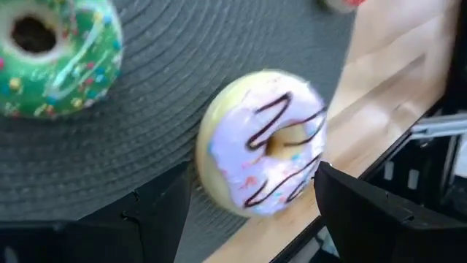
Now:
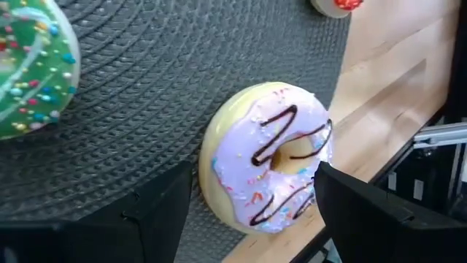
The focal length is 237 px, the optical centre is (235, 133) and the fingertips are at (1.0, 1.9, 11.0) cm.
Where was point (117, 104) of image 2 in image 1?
[147, 88]
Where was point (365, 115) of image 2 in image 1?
[367, 105]
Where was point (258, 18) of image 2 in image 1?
[272, 12]
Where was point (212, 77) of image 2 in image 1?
[229, 66]
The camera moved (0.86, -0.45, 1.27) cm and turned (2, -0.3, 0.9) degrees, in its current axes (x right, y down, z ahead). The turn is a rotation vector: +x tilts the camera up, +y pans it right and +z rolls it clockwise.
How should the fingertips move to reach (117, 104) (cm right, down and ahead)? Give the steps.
Same point in image 1: (147, 88)
Lens distortion: small
Without the rotation = (147, 88) rotated by (-2, 0.3, -0.9) degrees = (148, 98)
Parallax in x = 148 - 117 = 31 px
Pixels from centre = 148 - 235 = -87 px
Depth = (focal length * move right - pixels from centre * move ahead) / parallax = (237 * 0.86 - (-87) * 1.27) / 31 = (203.82 - (-110.49)) / 31 = 314.31 / 31 = 10.1 cm
Right of the camera = (x - centre x) * depth / focal length = (117 - 235) * 10.1 / 237 = -5.0 cm
Down from the camera = (y - centre y) * depth / focal length = (104 - 133) * 10.1 / 237 = -1.2 cm
Offset = (right, down, depth) - fingertips = (-5.0, -1.2, 10.1) - (1.0, 1.9, 11.0) = (-6.0, -3.1, -0.9) cm
Between the fingers? no
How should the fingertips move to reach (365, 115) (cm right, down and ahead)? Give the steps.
Same point in image 1: (367, 105)
Lens distortion: small
Without the rotation = (367, 105) rotated by (-2, 0.3, -0.9) degrees = (368, 111)
Parallax in y = 111 - 115 = -4 px, too small to triangulate
Depth ~ 22.4 cm
Right of the camera ~ 12.5 cm
Down from the camera ~ -1.8 cm
Offset = (right, down, depth) - fingertips = (12.5, -1.8, 22.4) - (1.0, 1.9, 11.0) = (11.5, -3.7, 11.4) cm
Between the fingers? no
